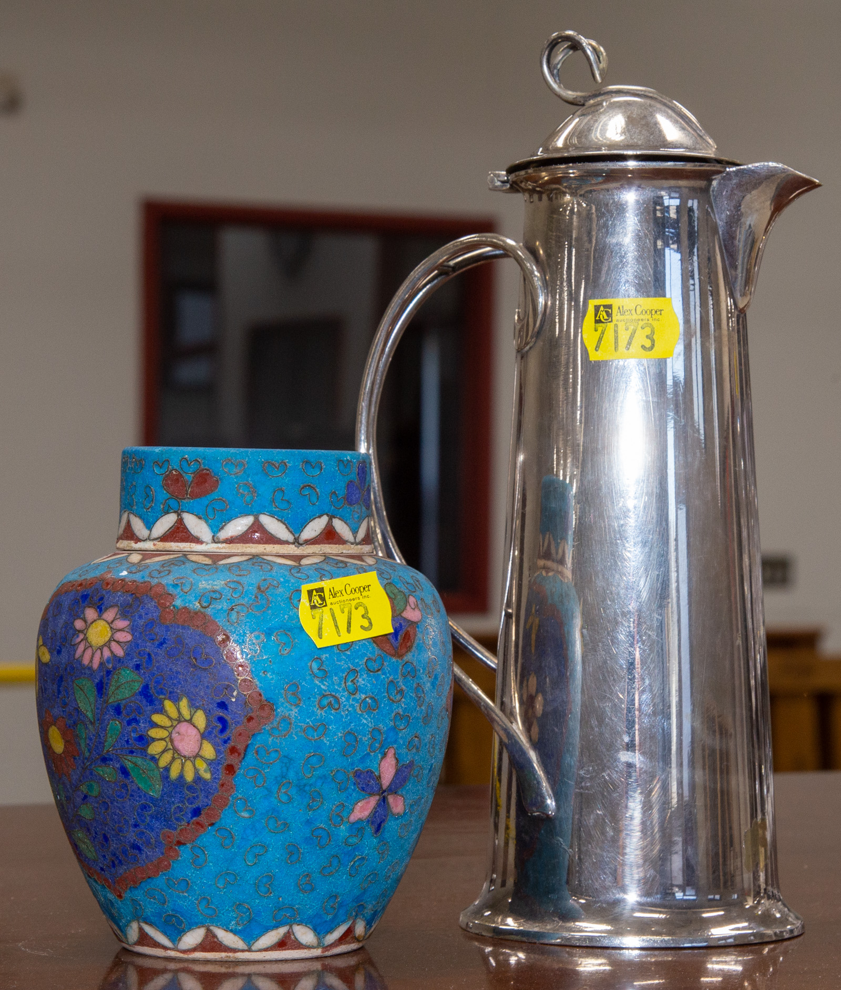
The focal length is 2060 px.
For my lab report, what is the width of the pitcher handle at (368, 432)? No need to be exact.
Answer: 6 centimetres
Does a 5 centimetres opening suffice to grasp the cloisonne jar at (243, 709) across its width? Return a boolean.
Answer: False
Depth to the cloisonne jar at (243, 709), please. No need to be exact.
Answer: Around 58 centimetres.
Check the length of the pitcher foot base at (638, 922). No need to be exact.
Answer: Around 10 centimetres long.
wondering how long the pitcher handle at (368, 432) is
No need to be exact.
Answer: Looks like 18 centimetres.
